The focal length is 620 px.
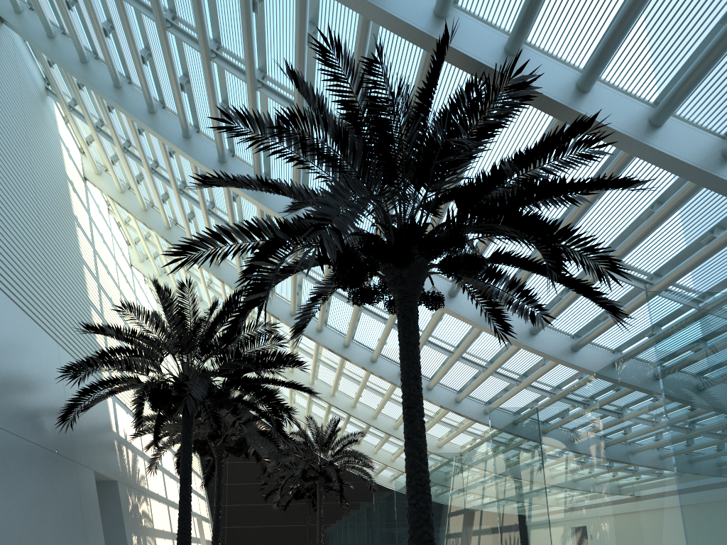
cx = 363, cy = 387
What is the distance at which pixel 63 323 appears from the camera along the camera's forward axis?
44.4 feet

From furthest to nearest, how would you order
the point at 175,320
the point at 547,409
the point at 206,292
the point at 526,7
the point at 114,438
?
the point at 206,292, the point at 114,438, the point at 175,320, the point at 526,7, the point at 547,409

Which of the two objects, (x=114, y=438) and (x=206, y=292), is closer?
(x=114, y=438)

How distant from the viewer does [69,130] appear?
61.4 feet

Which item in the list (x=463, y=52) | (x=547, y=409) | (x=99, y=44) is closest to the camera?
(x=547, y=409)

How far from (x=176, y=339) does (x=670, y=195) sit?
28.4 ft

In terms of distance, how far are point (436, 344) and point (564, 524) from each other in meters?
10.9

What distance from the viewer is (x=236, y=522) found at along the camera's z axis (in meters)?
35.3

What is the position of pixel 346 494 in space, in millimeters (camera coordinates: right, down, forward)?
(-985, 6338, 36535)

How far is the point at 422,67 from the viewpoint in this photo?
819 centimetres

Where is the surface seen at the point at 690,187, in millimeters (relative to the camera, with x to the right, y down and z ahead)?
(4224, -2584, 7997)

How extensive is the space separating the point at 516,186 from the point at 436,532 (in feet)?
15.3

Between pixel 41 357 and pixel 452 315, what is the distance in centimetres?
817

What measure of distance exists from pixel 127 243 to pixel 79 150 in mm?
6129

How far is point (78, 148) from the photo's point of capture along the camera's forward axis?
19566mm

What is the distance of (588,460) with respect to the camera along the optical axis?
5.19 meters

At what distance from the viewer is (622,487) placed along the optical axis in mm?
4670

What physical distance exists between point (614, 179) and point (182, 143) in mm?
10437

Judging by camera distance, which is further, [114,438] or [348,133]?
[114,438]

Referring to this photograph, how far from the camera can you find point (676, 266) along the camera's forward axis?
10113 millimetres

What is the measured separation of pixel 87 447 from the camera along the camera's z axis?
524 inches

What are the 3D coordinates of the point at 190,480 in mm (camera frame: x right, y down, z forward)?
(-3290, 1774, 11780)

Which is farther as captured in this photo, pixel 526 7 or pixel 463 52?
pixel 463 52
